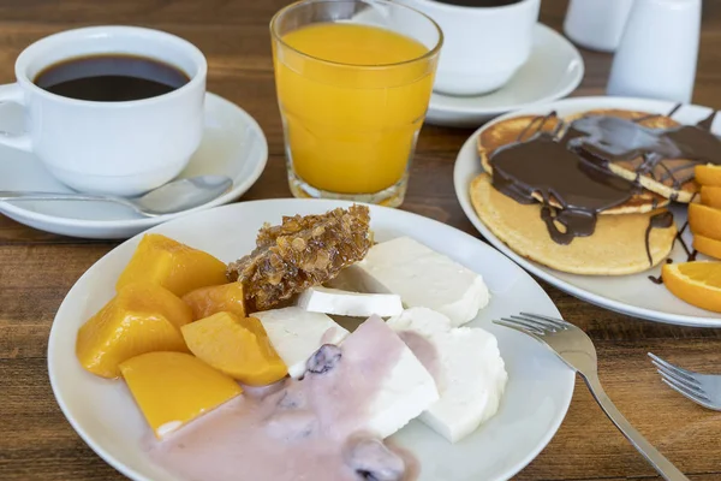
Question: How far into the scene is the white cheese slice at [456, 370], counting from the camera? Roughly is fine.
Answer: ~52 cm.

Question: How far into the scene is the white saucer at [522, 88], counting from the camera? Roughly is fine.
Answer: ~77 cm.

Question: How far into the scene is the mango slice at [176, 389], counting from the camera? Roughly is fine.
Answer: ~50 cm.

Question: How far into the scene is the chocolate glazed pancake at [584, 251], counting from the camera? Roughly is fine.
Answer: ~61 cm.

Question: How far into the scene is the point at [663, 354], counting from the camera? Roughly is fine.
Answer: ~58 cm.

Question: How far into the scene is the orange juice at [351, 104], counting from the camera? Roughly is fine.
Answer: ~62 cm.

